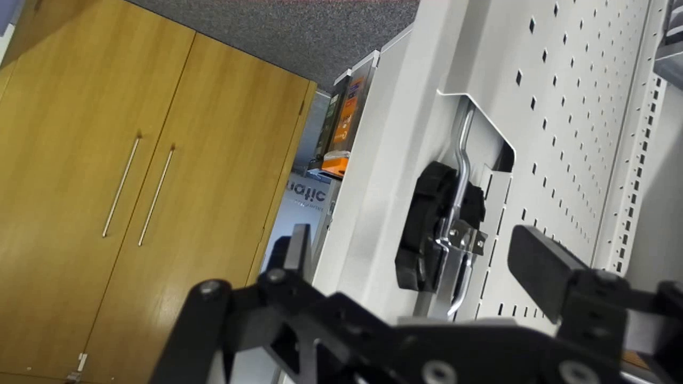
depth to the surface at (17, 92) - 214 centimeters
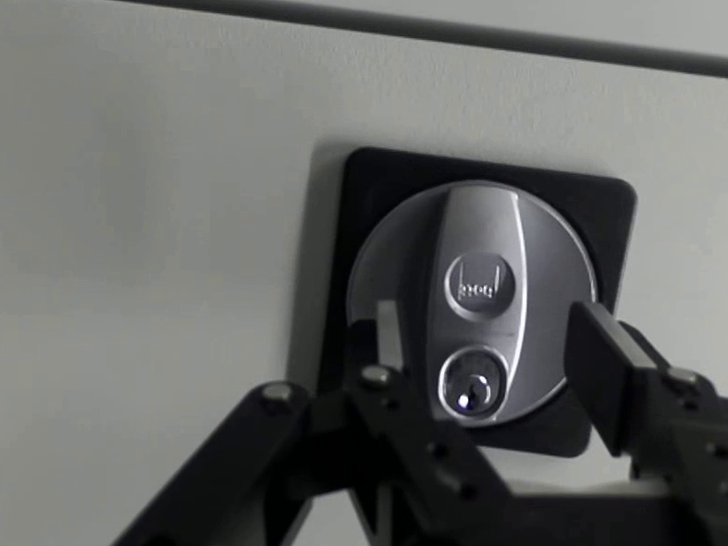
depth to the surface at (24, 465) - 20 centimeters
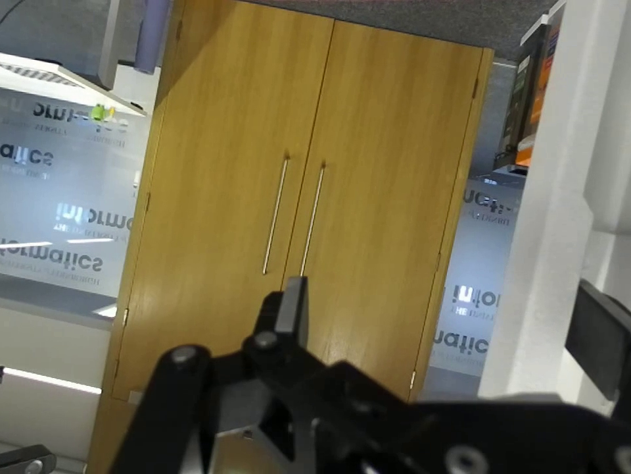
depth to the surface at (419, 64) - 247 centimeters
